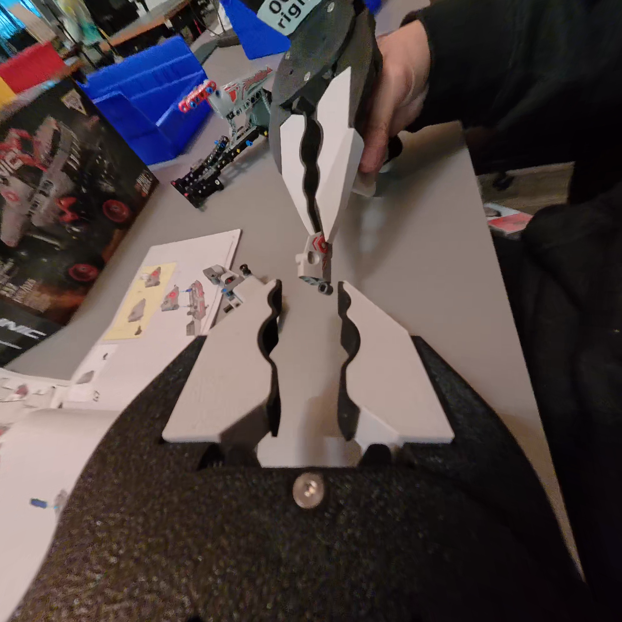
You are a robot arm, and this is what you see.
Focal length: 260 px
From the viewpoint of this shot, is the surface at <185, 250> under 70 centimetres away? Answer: Yes
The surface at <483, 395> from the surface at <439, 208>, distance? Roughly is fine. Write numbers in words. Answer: Sixteen centimetres
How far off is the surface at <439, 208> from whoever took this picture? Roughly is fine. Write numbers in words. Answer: Twenty-three centimetres
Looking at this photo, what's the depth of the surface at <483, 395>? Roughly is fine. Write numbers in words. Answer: Fifteen centimetres
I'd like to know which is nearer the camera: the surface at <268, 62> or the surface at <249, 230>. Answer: The surface at <249, 230>
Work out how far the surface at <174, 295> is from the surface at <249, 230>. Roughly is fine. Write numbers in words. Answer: Ten centimetres
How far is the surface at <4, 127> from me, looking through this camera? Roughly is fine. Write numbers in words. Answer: Twenty-five centimetres
